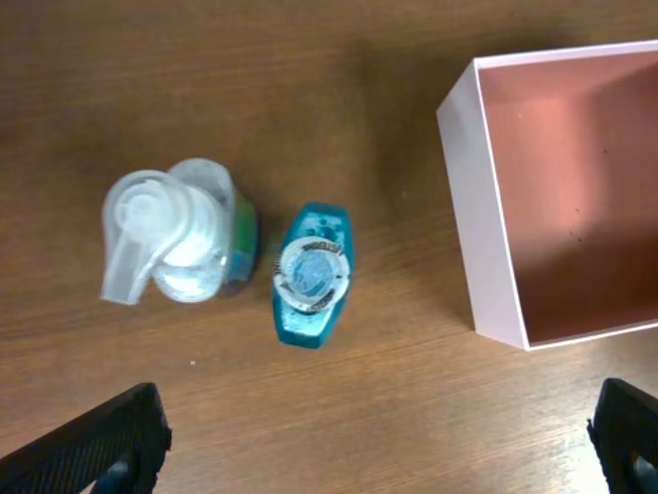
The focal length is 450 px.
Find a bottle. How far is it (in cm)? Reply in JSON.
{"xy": [180, 218], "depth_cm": 19.1}
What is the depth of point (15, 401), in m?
0.322
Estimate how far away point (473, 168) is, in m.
0.318
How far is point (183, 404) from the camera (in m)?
0.336
